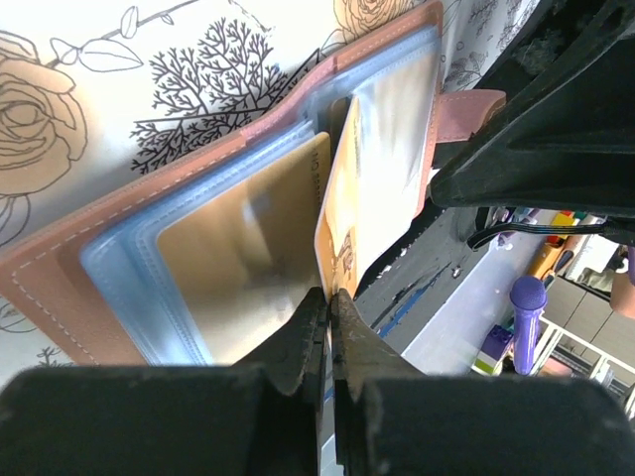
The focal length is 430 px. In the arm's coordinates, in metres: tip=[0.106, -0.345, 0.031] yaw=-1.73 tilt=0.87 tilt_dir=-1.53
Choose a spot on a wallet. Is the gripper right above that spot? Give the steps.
Wallet: pixel (160, 280)
Where the gripper would land: (282, 266)
Error right in the picture ~ -0.048 m
Error up in the picture ~ 0.038 m, ignoring height (the point only appears below the landing spot because of the viewpoint)
Picture right, in the arm's axes = (cos(yaw), sin(yaw)) = (cos(-1.73), sin(-1.73)) = (-0.159, -0.987)
Picture up, in the arm's axes = (-sin(yaw), cos(yaw)) = (0.987, -0.159)
Move = error right * picture right + error up * picture up = -0.048 * (-0.159, -0.987) + 0.038 * (0.987, -0.159) = (0.045, 0.041) m
Goal = tip + move = (0.106, -0.345) + (0.045, 0.041) = (0.151, -0.304) m
Distance to move = sqrt(0.045**2 + 0.041**2) = 0.061 m
Lined up (within 0.02 m)? 0.061 >= 0.02, so no
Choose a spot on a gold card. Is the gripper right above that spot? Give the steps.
Gold card: pixel (236, 250)
Where the gripper would land: (282, 266)
Error right in the picture ~ -0.025 m
Error up in the picture ~ 0.032 m
Picture right, in the arm's axes = (cos(yaw), sin(yaw)) = (cos(-1.73), sin(-1.73)) = (-0.159, -0.987)
Picture up, in the arm's axes = (-sin(yaw), cos(yaw)) = (0.987, -0.159)
Move = error right * picture right + error up * picture up = -0.025 * (-0.159, -0.987) + 0.032 * (0.987, -0.159) = (0.036, 0.020) m
Goal = tip + move = (0.106, -0.345) + (0.036, 0.020) = (0.142, -0.325) m
Distance to move = sqrt(0.036**2 + 0.020**2) = 0.041 m
Lined up (within 0.02 m)? 0.041 >= 0.02, so no
